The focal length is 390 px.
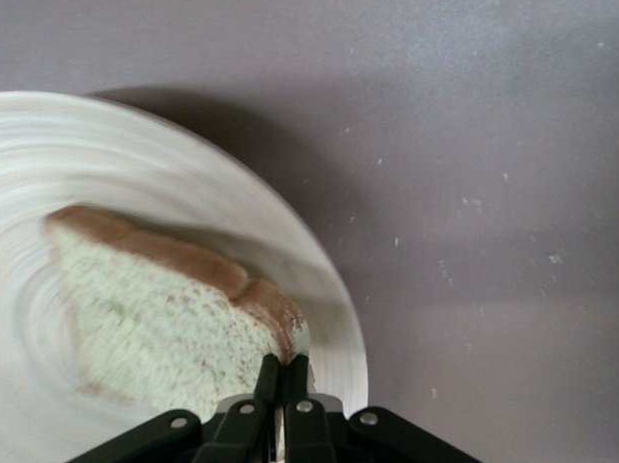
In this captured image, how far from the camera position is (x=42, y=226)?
19.2 cm

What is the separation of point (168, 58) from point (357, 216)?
12.3 centimetres

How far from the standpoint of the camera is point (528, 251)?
0.21 metres

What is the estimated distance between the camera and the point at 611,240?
0.655 feet

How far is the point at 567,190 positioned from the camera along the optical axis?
0.632 ft

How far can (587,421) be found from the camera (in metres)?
0.24

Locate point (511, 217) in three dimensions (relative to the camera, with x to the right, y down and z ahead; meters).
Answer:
(0.105, -0.007, 0.200)

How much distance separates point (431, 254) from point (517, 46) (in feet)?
0.35

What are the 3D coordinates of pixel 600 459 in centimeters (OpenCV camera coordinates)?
(19.2, 15.1, 25.2)

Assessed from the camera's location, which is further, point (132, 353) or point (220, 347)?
point (132, 353)

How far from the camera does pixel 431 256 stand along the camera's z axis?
212 millimetres

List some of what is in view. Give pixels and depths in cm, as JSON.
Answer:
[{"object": "plate", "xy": [187, 175], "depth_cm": 16.7}, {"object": "bread", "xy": [159, 315], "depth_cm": 17.5}]

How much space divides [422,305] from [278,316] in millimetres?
107

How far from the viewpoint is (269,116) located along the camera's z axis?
7.62 inches

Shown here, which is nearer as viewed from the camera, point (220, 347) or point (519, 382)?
point (220, 347)

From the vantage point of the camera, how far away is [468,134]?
0.616 ft

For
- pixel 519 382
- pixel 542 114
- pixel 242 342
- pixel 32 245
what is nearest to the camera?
pixel 242 342

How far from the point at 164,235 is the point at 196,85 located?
76 millimetres
